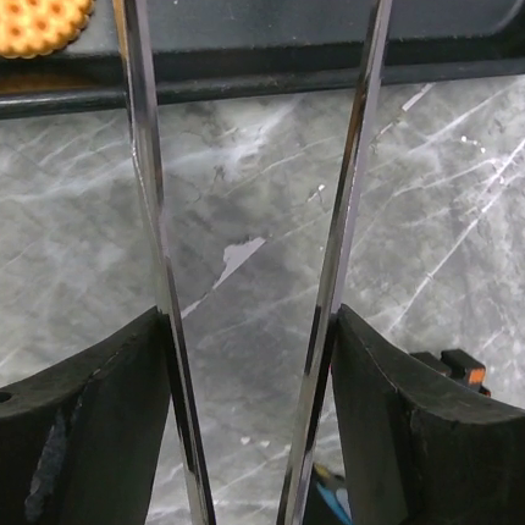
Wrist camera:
Operator: How far from the tips of my gripper is the black tray at (239, 28)?
Robot: roughly 3.7 in
Operator: To get my fingers lined up with the round orange biscuit at (14, 10), which way and how far do I move sideways?
Robot: left: 2.6 in
Operator: how far forward along the gripper's axis is the round orange biscuit at (14, 10) relative to the finger tips
Robot: roughly 2.1 in
